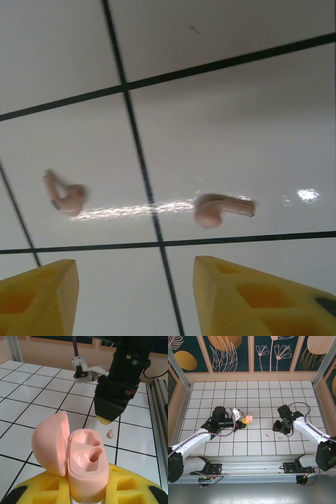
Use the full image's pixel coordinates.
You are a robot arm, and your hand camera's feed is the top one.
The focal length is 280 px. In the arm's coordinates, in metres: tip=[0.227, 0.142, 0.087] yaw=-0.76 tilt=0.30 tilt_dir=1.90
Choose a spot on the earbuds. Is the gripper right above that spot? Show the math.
Earbuds: pixel (66, 196)
Spot straight below the gripper: (168, 187)
Gap right in the image ≈ -0.064 m
Gap up in the image ≈ -0.008 m
Image right, in the arm's axes = (cos(yaw), sin(yaw)) = (cos(-0.76), sin(-0.76)) = (0.725, -0.689)
Image up, in the arm's axes = (-sin(yaw), cos(yaw)) = (0.689, 0.725)
Move = gap right × image right + gap up × image up = -0.064 × (0.725, -0.689) + (-0.008) × (0.689, 0.725) = (-0.052, 0.038) m
New position = tip + move = (0.227, 0.142) + (-0.052, 0.038) = (0.175, 0.180) m
Distance to move = √((-0.052)² + 0.038²) = 0.064 m
Lined up (within 0.02 m)? 0.064 ≥ 0.02, so no
